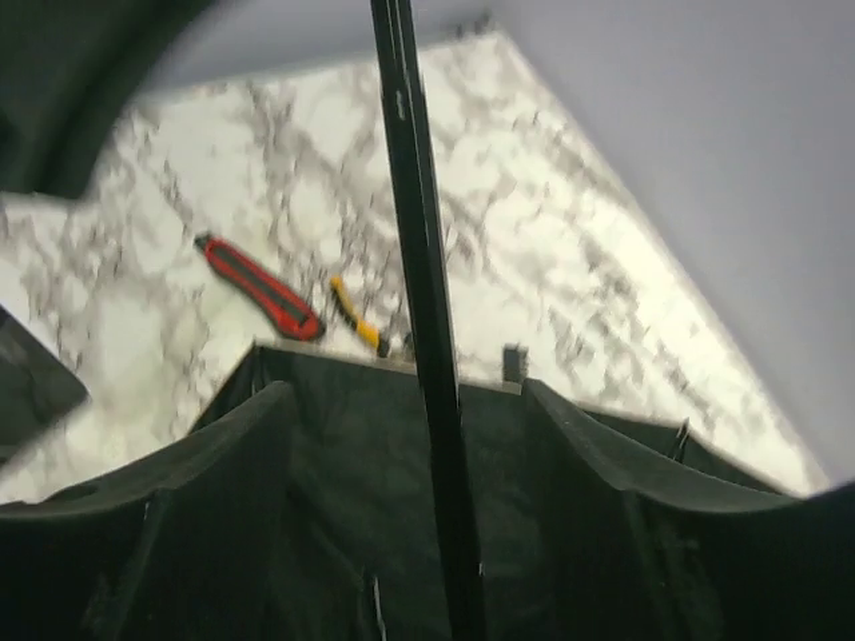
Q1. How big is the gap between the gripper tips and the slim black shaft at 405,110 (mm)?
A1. 77 mm

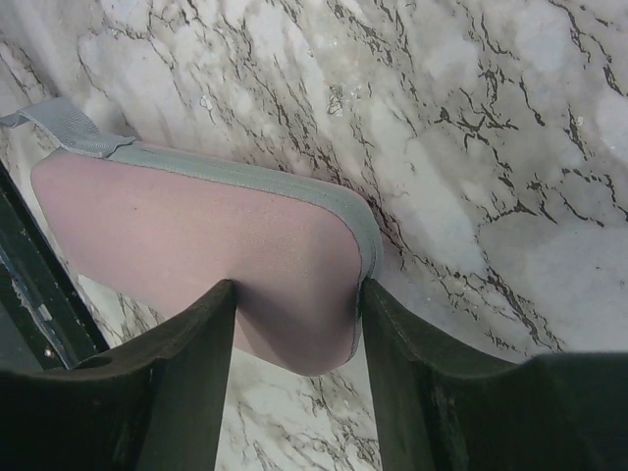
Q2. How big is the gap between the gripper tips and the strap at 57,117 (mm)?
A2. 148 mm

